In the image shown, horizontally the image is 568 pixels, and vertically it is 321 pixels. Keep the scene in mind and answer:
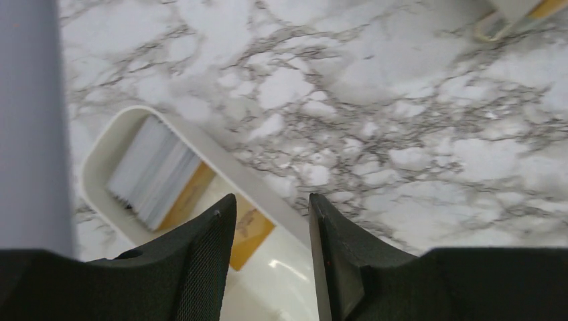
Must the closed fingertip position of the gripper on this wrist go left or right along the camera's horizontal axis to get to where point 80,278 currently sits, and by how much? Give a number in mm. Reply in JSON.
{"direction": "left", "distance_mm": 21}

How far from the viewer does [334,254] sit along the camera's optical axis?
79 mm

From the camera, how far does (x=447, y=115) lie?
27.7 centimetres

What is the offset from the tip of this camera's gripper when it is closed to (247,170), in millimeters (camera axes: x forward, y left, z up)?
(153, 34, 11)

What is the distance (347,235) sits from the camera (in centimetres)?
9.1

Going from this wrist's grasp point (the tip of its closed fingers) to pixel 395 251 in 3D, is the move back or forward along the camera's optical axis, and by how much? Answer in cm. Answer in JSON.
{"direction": "back", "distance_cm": 7.2}

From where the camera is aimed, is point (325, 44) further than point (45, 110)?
No

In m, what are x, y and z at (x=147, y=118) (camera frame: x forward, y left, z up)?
(0.264, 0.127, 0.042)

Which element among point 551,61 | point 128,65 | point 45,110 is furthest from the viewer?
point 45,110

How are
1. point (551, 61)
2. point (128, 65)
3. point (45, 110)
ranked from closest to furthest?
1. point (551, 61)
2. point (128, 65)
3. point (45, 110)

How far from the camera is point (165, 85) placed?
0.326 meters

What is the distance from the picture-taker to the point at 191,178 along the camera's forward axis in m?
0.264

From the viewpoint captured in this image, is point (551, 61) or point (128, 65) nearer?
point (551, 61)

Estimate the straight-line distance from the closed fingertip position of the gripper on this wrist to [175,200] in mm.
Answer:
147

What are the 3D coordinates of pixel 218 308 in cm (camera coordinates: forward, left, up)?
(10.7, 2.5, -5.4)

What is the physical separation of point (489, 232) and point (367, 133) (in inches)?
5.76

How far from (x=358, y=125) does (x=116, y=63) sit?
0.285 m

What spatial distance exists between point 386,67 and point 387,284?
278 mm

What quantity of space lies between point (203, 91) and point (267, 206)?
6.11 inches

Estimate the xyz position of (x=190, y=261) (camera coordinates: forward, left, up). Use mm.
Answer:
(75, 25, -25)

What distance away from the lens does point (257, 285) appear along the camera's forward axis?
30.4cm

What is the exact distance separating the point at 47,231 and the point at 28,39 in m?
0.234

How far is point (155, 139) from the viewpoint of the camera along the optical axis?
10.30 inches

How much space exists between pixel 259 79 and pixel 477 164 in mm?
231

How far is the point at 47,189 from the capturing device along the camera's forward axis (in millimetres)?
350

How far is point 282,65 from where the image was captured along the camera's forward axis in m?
0.304
